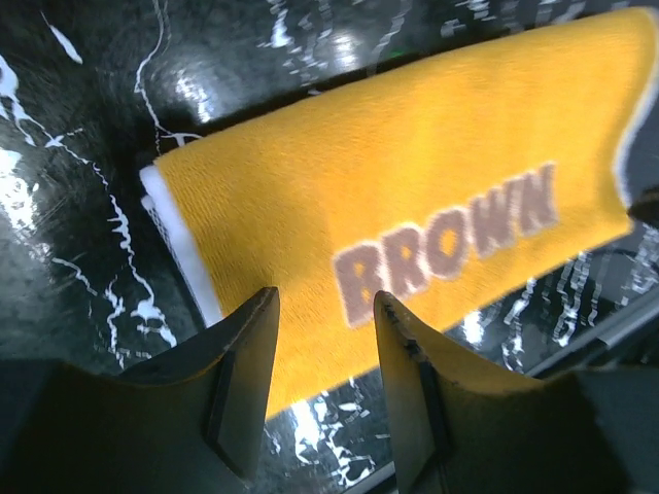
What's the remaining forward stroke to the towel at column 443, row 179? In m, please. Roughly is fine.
Roughly 0.06 m ahead of the tips.
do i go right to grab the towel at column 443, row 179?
Yes
